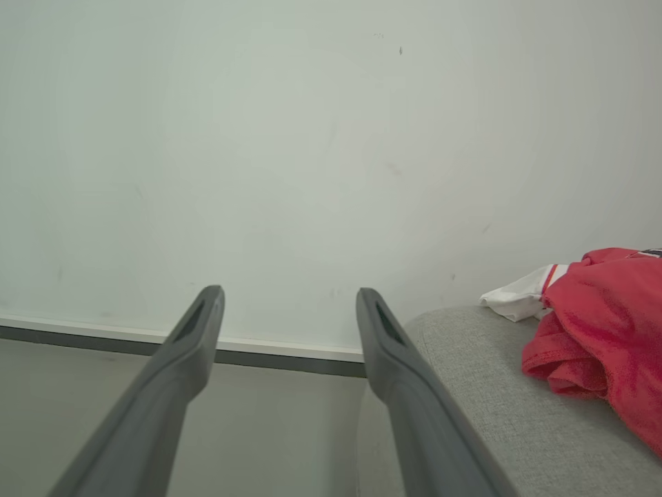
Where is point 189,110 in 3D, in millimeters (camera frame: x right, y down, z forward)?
(-222, -216, 516)

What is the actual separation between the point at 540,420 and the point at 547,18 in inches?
20.01

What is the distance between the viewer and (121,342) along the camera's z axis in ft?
2.271

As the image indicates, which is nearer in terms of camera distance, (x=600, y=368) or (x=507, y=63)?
(x=600, y=368)

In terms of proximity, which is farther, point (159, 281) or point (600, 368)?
point (159, 281)

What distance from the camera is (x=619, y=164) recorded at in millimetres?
555

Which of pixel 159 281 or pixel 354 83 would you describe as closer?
pixel 354 83

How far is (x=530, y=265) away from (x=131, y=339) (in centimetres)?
80.9

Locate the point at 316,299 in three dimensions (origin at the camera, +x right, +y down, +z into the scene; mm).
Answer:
(-32, 99, 653)

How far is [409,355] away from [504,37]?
553mm

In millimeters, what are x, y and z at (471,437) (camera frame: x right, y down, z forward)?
(26, 36, 62)

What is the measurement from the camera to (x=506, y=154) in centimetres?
54.9

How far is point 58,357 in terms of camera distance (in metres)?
0.666

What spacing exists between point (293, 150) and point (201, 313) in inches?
19.05

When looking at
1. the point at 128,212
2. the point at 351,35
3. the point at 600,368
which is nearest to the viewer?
the point at 600,368

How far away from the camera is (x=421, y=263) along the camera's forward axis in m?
0.623

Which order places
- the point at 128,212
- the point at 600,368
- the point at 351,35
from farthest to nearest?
1. the point at 128,212
2. the point at 351,35
3. the point at 600,368

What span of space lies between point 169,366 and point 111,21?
0.604 metres

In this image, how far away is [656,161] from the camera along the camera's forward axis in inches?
21.76

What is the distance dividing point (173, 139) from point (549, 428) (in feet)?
1.933

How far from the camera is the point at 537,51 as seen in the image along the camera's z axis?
49.5 cm

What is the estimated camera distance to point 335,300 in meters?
0.654

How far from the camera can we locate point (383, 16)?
0.477 meters
